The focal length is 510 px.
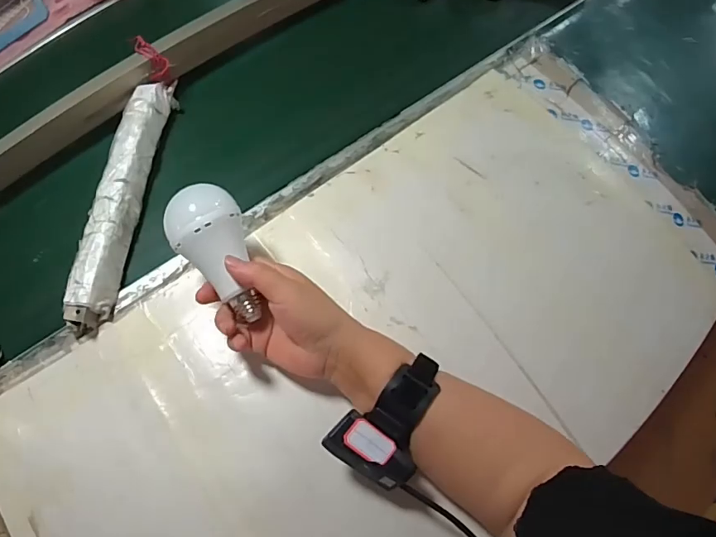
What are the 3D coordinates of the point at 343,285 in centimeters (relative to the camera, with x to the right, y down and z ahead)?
(-1.4, 1.5, 48.0)

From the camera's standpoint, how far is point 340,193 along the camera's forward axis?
517mm

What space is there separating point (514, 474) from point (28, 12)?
92.6cm

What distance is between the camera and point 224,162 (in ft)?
1.790

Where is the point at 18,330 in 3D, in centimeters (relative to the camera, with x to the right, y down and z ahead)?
(-35.6, 7.5, 45.1)

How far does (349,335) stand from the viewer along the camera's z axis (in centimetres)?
39.0

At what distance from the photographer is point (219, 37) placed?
571 millimetres

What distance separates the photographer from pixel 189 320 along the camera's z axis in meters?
0.463

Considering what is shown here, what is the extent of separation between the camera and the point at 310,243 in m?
0.494

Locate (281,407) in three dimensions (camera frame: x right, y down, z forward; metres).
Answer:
(-0.063, 0.121, 0.429)

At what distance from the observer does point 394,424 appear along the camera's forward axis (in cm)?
37.6

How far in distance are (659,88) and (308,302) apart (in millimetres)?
584

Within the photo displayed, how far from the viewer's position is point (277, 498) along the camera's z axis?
0.389 meters

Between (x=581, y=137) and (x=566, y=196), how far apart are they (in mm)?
91

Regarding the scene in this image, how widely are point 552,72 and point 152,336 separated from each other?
0.571 meters

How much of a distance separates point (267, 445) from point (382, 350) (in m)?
0.130

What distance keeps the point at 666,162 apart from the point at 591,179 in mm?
129

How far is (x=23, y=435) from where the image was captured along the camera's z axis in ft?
1.300
